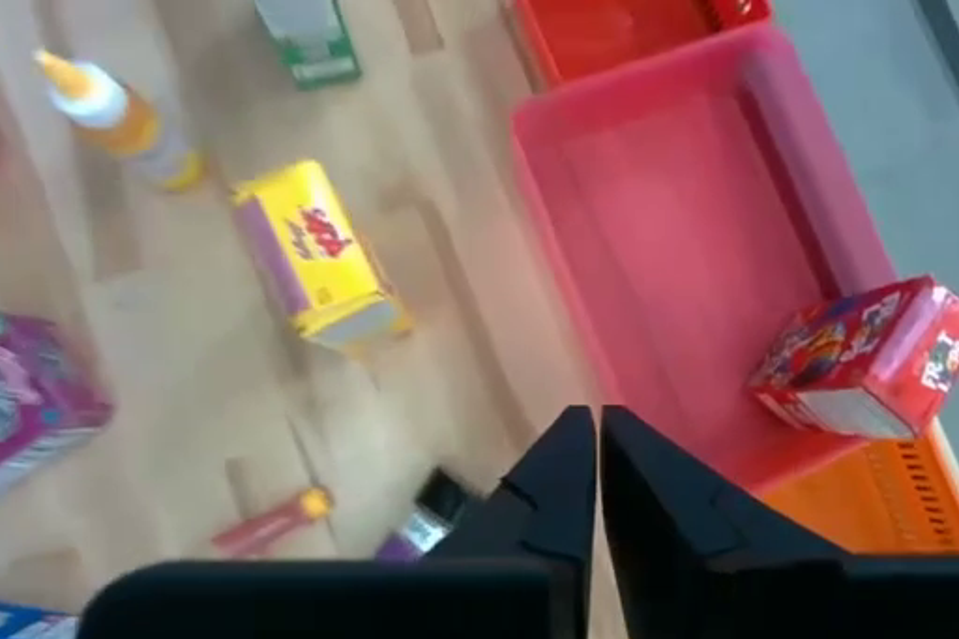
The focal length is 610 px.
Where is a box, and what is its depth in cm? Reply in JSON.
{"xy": [856, 375], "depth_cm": 29.4}
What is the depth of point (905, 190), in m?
1.427
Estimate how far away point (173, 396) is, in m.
0.361
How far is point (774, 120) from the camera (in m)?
0.410
